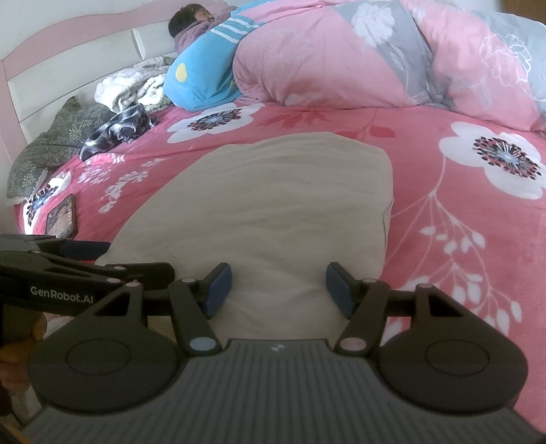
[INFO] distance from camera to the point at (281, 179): 9 in
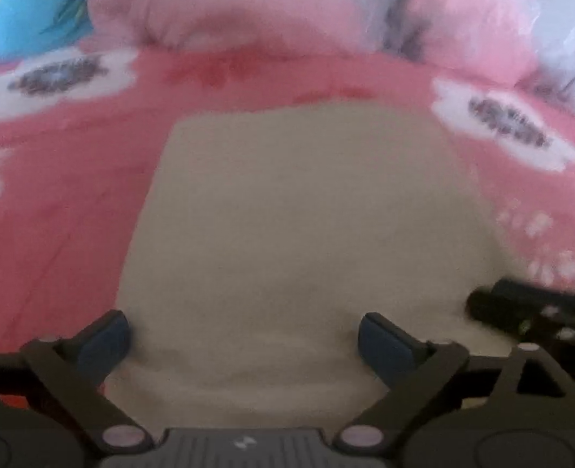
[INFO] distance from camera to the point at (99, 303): 7 in
